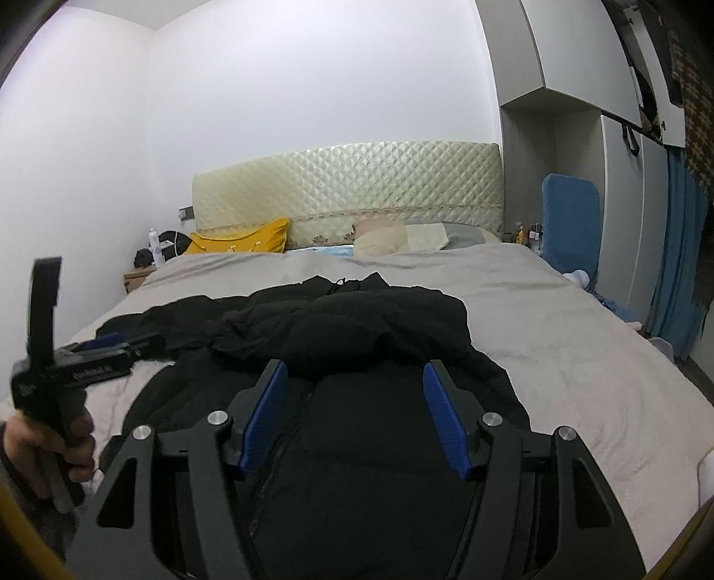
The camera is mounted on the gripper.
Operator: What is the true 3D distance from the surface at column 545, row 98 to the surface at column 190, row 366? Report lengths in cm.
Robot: 155.5 centimeters
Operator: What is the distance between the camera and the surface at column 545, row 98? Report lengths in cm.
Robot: 75.7 centimeters
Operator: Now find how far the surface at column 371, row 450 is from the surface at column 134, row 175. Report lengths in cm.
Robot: 207.1 centimeters
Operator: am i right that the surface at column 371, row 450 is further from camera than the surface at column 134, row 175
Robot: no
